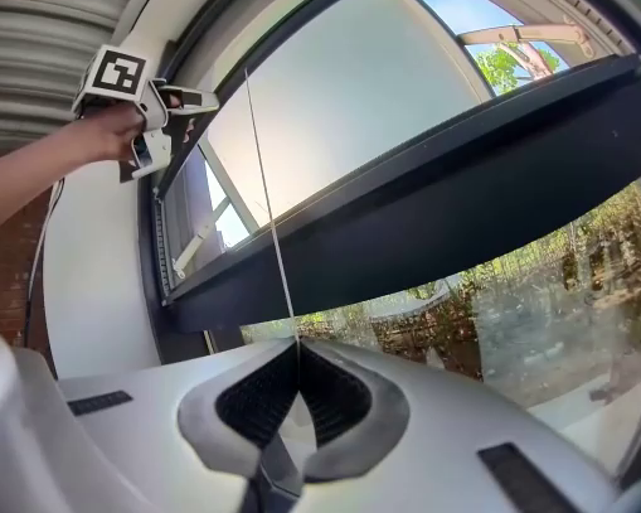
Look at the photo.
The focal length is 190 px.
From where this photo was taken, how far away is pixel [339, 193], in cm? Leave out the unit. 13.4
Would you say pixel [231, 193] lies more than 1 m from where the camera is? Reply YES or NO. NO
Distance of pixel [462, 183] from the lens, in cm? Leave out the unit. 10.4
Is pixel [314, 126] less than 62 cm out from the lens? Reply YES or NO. YES
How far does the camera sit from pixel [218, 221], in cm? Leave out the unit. 55.7
